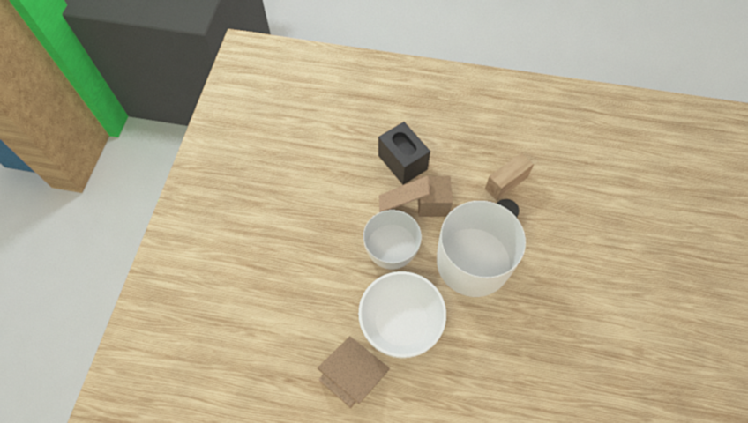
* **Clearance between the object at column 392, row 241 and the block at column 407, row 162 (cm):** 9
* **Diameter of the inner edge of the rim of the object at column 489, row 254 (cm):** 15
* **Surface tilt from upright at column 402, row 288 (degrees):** 46
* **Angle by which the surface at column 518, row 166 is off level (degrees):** 0
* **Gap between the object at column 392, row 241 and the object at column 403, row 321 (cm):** 2
